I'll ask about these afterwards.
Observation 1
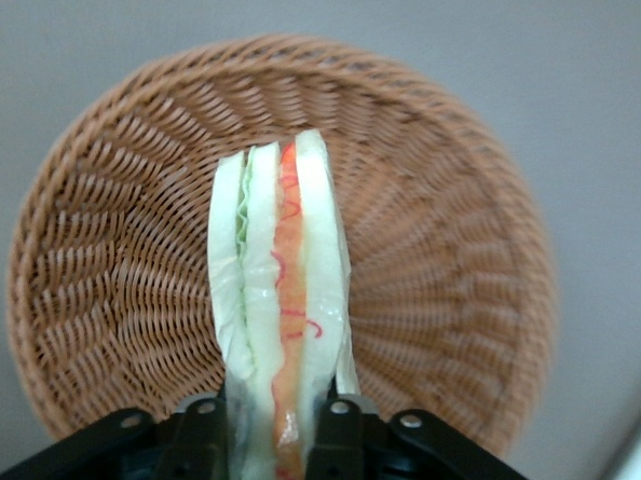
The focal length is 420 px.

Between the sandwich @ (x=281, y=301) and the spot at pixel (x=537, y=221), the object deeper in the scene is the spot at pixel (x=537, y=221).
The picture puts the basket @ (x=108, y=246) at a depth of 25.7 centimeters.
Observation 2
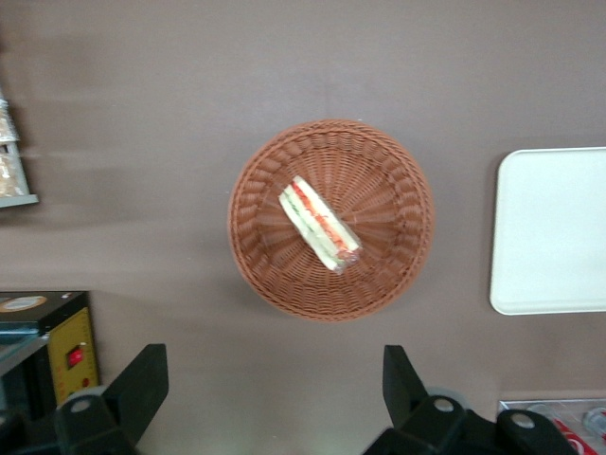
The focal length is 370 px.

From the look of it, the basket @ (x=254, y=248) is 56.0 centimeters from the camera.
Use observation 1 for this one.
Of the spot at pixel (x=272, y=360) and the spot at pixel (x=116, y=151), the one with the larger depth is the spot at pixel (x=116, y=151).
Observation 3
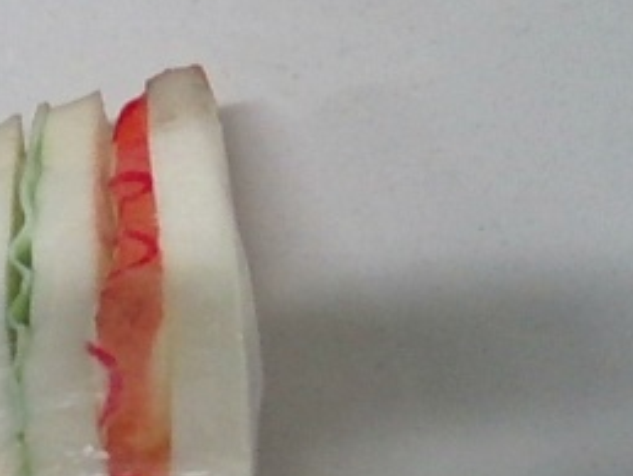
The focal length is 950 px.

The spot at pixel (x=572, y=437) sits 21.9 centimeters from the camera.
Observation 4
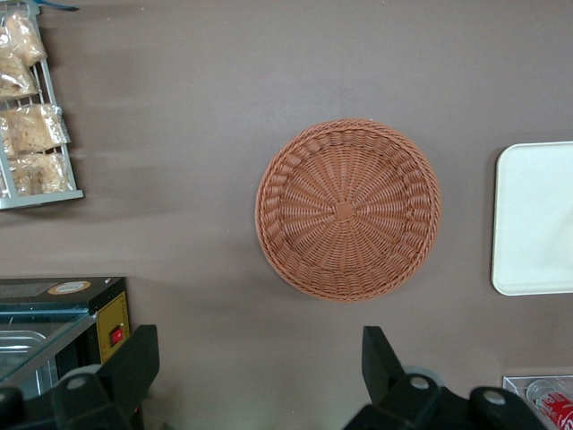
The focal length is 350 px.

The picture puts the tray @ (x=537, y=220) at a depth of 60.2 centimeters.
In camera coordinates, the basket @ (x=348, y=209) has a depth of 59.5 centimeters.
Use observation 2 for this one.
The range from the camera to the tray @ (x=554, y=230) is 58.0 centimeters.
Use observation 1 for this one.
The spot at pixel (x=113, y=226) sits 25.2 centimeters from the camera.
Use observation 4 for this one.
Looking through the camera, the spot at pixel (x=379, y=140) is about 54.5 centimeters away.
